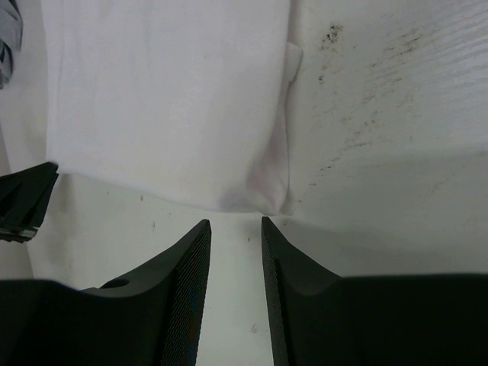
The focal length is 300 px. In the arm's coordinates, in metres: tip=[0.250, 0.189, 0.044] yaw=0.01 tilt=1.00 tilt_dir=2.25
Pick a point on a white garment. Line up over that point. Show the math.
White garment: pixel (166, 102)
Spot straight below the gripper: (262, 216)
Gap right in the picture ≈ -0.089 m
Gap up in the picture ≈ 0.069 m
Picture right, in the arm's axes = (cos(yaw), sin(yaw)) = (cos(0.01), sin(0.01)) = (1.000, 0.010)
Picture up, in the arm's axes = (-sin(yaw), cos(yaw)) = (-0.010, 1.000)
Move = gap right × picture right + gap up × picture up = -0.089 × (1.000, 0.010) + 0.069 × (-0.010, 1.000) = (-0.090, 0.068) m
Target = tip + move = (0.250, 0.189) + (-0.090, 0.068) = (0.160, 0.257) m
Length of the move = √((-0.090)² + 0.068²) = 0.113 m
Lined up to begin with (within 0.02 m)? 0.113 ≥ 0.02, so no
